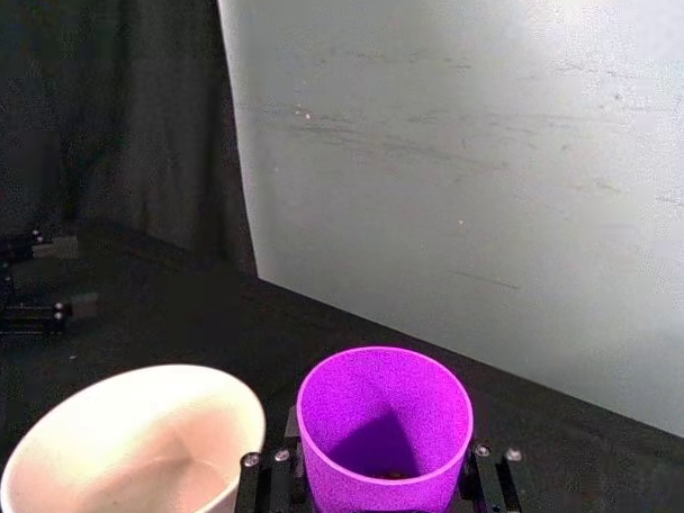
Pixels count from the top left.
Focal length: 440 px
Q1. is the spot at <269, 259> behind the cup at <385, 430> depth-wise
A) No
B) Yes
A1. B

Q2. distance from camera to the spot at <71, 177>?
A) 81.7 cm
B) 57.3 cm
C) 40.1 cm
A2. A

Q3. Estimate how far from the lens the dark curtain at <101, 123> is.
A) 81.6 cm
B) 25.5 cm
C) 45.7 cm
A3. A

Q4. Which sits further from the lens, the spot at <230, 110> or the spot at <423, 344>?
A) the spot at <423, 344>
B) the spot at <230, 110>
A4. B

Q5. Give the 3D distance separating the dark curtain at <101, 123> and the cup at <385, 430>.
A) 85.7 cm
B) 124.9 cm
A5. A

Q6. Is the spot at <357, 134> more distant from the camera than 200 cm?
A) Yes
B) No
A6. B

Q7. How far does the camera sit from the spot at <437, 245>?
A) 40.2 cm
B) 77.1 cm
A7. B

